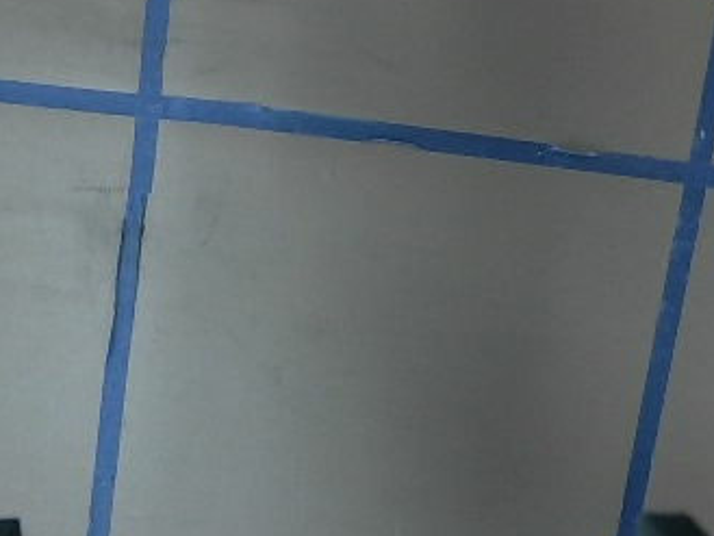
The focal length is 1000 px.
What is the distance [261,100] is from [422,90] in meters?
0.070

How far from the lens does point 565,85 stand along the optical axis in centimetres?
44.0

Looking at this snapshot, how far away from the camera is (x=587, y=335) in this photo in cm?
46.7

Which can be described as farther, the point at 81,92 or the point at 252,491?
the point at 252,491

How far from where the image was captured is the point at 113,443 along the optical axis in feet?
1.502

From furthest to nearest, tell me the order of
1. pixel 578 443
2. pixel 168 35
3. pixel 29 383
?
pixel 578 443 > pixel 29 383 > pixel 168 35

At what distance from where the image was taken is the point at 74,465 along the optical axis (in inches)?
18.04

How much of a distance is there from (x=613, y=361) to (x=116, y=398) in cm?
22.4

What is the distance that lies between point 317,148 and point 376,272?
6.1 centimetres

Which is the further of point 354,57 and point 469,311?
point 469,311

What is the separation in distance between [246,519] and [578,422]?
158mm

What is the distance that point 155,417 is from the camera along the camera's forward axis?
0.457 m

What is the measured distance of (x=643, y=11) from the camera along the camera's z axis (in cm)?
43.6

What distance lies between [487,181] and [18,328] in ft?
0.716

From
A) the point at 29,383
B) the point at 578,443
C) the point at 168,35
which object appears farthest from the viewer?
the point at 578,443

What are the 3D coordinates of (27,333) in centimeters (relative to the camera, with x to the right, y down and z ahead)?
(-14.8, 3.0, 44.2)

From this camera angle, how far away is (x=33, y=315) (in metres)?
0.440

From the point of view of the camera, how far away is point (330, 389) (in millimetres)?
462

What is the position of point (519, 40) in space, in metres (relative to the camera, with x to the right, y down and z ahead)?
(0.070, -0.098, 0.433)

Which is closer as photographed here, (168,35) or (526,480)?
(168,35)

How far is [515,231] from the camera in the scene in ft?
1.485

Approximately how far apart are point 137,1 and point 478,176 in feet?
0.545

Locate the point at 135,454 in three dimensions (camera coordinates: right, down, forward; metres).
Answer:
(-0.101, 0.085, 0.460)
